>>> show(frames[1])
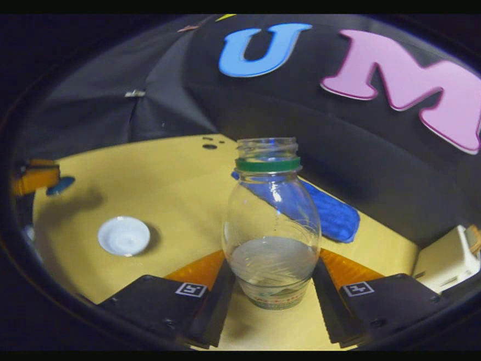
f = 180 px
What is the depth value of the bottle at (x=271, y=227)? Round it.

The range from the camera to the bottle at (x=271, y=227) is 9 cm.

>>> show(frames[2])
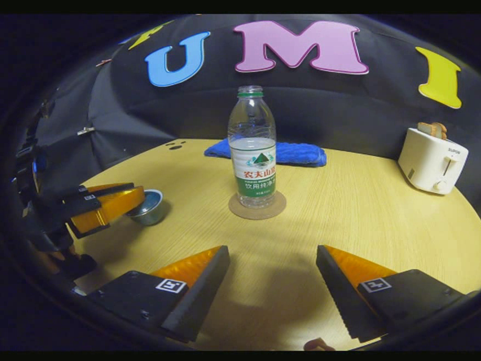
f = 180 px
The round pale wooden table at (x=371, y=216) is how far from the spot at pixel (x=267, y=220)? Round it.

The vector from the spot at pixel (x=267, y=220) to the round pale wooden table at (x=371, y=216) has a length of 18 cm.

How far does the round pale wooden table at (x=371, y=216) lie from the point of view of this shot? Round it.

In this image, the depth of the round pale wooden table at (x=371, y=216) is roughly 22 cm.

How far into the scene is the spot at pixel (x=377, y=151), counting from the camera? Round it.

The z-distance from the camera to the spot at pixel (x=377, y=151) is 45 cm.

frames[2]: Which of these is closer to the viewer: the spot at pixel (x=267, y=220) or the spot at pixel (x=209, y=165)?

Of the spot at pixel (x=267, y=220) and the spot at pixel (x=209, y=165), the one in front from the camera's view is the spot at pixel (x=267, y=220).

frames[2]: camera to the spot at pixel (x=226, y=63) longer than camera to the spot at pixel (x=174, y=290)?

Yes.

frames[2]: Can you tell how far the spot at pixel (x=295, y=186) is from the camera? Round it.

The spot at pixel (x=295, y=186) lies at roughly 34 cm from the camera.

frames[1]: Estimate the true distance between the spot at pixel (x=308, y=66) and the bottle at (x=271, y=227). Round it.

The distance from the spot at pixel (x=308, y=66) to the bottle at (x=271, y=227) is 44 cm.

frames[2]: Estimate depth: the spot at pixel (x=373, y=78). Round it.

Measured from the camera, the spot at pixel (x=373, y=78) is 30 cm away.

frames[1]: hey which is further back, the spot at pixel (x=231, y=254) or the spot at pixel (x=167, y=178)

Of the spot at pixel (x=231, y=254) and the spot at pixel (x=167, y=178), the camera is farther from the spot at pixel (x=167, y=178).

